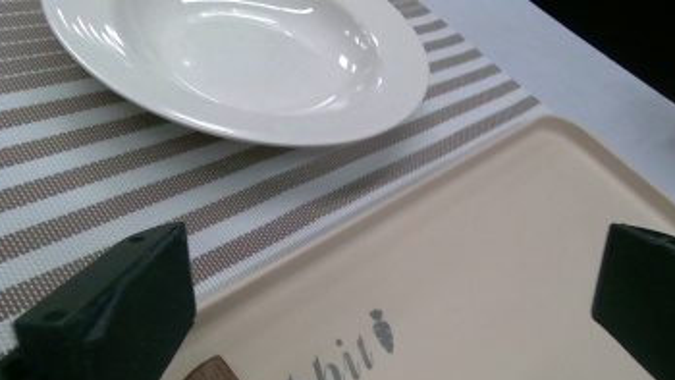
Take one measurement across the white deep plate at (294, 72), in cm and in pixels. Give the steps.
Real size ≈ 18.1 cm
Edges: (93, 73), (427, 73)
Apparent size = 427 - 93 = 334 px
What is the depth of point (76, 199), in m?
0.18
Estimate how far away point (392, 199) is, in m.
0.22
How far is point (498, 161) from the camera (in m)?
0.29
